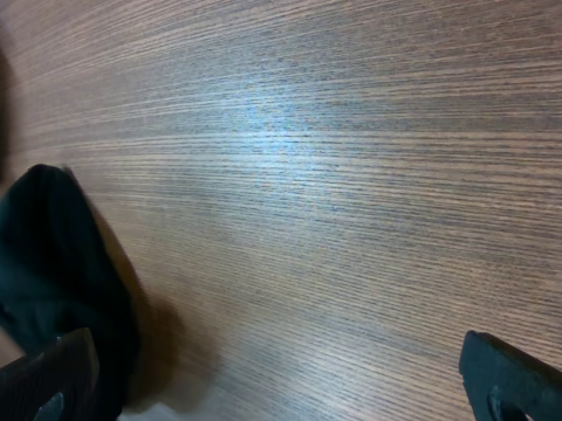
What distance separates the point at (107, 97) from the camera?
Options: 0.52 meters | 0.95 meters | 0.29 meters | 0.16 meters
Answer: 0.29 meters
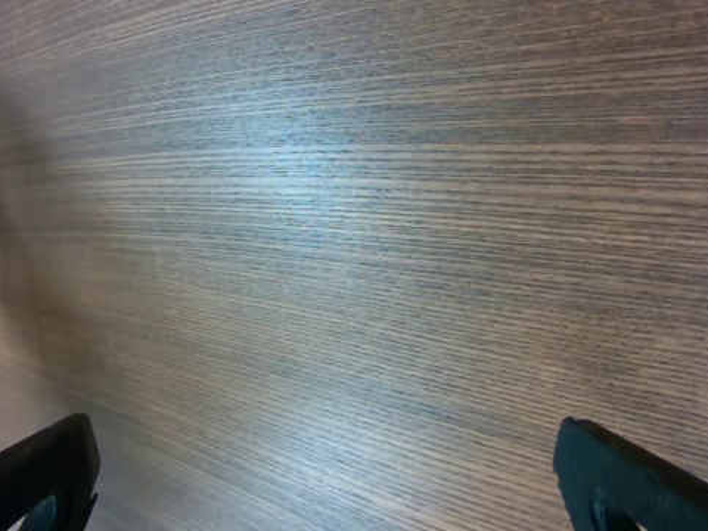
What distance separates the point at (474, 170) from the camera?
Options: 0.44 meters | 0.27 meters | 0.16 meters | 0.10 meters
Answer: 0.16 meters
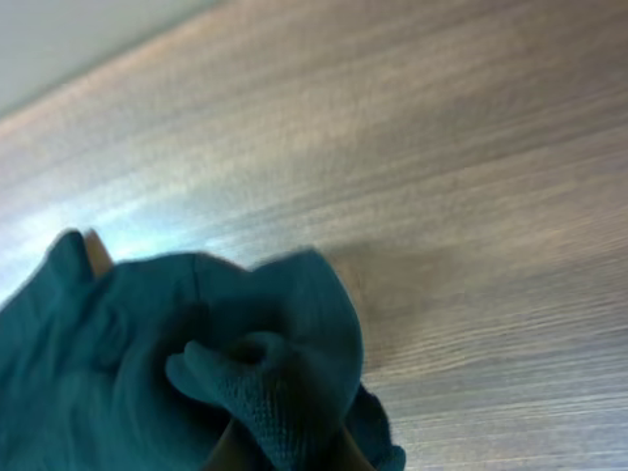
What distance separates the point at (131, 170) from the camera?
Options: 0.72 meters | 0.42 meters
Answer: 0.42 meters
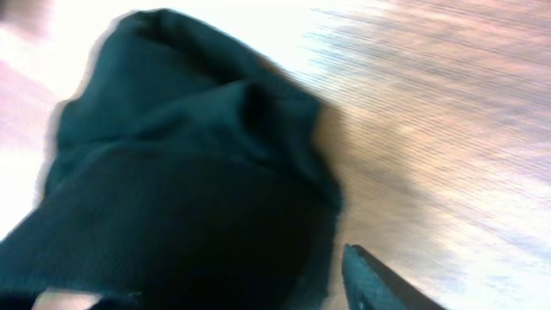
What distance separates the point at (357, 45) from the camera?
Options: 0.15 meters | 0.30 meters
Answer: 0.15 meters
